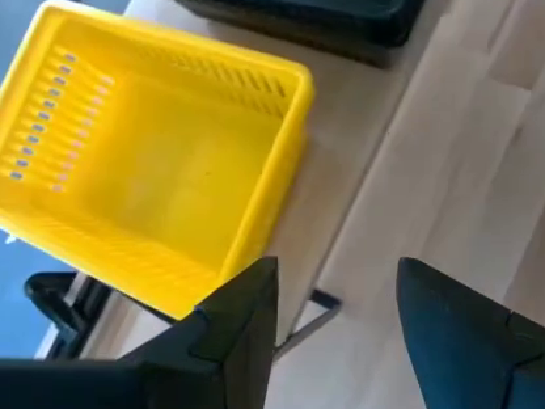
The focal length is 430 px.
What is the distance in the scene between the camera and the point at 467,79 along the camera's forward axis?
1.180ft

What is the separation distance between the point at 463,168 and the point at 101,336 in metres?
0.371

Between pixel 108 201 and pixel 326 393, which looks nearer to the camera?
pixel 108 201

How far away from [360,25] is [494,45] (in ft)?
0.791

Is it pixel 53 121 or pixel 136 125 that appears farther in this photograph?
pixel 136 125

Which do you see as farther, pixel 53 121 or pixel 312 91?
pixel 53 121

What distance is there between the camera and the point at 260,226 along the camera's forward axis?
0.197 metres

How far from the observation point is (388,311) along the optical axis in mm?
346

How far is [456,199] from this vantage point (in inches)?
13.57

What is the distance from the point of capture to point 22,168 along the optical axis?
0.803 feet

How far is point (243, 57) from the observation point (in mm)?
188

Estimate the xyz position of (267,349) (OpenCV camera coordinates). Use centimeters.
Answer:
(-0.1, 3.0, 8.8)

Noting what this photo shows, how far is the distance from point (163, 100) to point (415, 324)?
0.220 meters

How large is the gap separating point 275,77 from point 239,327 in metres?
0.143

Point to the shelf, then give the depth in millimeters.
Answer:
(140, 173), 264 millimeters

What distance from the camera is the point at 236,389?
0.063 meters

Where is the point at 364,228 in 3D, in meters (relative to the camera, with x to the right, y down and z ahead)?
(0.081, 0.021, 0.364)

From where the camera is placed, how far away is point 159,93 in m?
0.265
